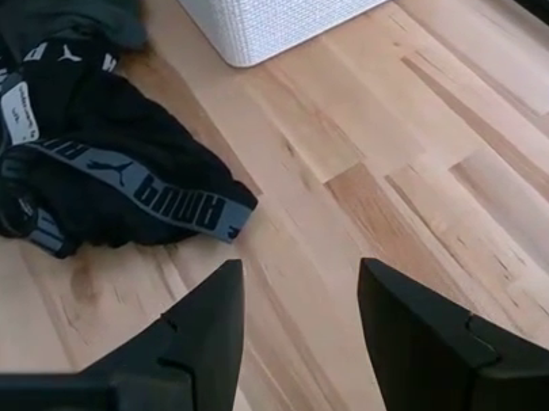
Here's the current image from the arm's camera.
Question: is the robot hand on the right or left of the white printed label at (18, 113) in this shot?
Answer: Right.

Question: Would a 25 in advance along the gripper axis move the fingertips beyond the level of the white printed label?
Answer: Yes.

